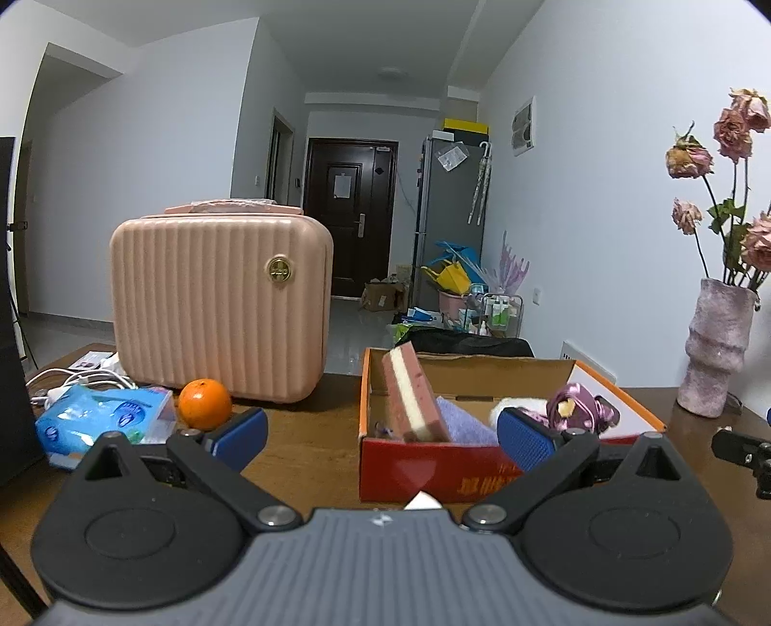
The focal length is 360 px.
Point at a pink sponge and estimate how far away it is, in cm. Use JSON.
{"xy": [416, 418], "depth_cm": 27.4}
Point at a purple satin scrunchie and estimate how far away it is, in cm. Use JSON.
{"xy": [595, 416], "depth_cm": 28.5}
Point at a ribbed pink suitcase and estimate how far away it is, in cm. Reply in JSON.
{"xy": [220, 296], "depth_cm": 39.7}
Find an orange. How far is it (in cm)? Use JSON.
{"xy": [205, 398], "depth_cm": 35.8}
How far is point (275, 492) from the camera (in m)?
0.293
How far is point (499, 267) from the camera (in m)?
2.486
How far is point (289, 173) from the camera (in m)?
3.774
